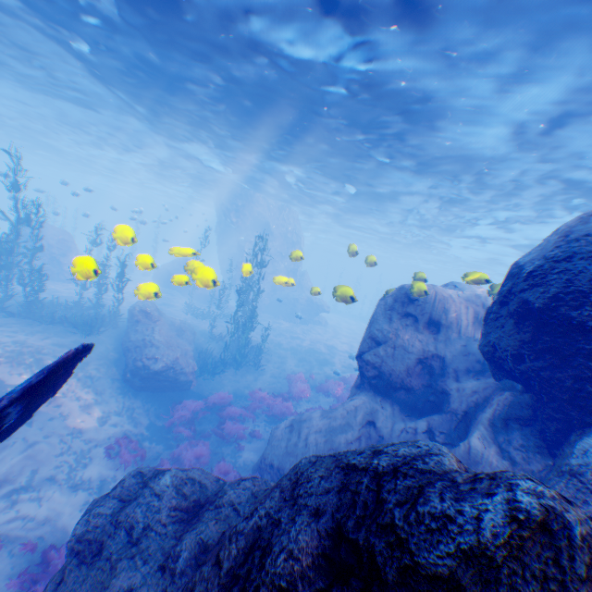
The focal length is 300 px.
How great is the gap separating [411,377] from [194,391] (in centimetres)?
1126

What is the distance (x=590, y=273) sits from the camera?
446 cm

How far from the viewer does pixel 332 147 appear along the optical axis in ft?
52.5

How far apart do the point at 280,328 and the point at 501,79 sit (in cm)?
2288

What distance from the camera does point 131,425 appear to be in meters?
12.2

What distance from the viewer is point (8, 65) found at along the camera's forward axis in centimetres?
1575

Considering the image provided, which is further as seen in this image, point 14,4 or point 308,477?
point 14,4

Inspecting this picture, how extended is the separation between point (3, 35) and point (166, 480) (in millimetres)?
19682

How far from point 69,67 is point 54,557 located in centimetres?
1947

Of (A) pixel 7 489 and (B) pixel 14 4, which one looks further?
(B) pixel 14 4

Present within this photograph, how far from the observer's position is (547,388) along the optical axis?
5316 mm

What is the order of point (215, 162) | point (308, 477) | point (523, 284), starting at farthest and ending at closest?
point (215, 162)
point (523, 284)
point (308, 477)

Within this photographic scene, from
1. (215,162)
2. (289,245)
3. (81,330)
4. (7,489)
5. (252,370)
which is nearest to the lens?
(7,489)

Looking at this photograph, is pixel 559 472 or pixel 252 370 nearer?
pixel 559 472

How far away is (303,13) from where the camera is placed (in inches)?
316

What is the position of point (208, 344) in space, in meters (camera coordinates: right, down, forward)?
(-6.00, 3.34, 20.33)

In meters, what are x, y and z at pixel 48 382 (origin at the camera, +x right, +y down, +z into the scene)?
(-3.27, 1.14, 3.91)

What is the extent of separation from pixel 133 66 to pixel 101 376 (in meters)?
13.6

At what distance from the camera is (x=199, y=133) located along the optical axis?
18.8m

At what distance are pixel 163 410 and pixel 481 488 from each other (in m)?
14.6

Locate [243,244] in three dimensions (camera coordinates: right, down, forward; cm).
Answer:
(-563, -553, 3189)

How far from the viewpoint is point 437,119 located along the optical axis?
11250 millimetres

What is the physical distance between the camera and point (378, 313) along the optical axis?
9.78 meters
